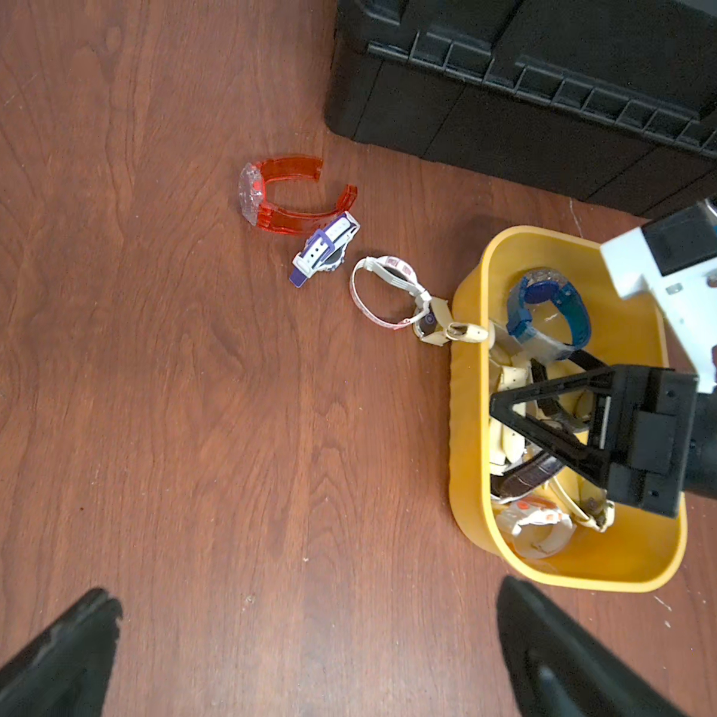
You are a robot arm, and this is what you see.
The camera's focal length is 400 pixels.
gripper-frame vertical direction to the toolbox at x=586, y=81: up
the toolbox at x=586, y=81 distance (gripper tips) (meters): 0.38
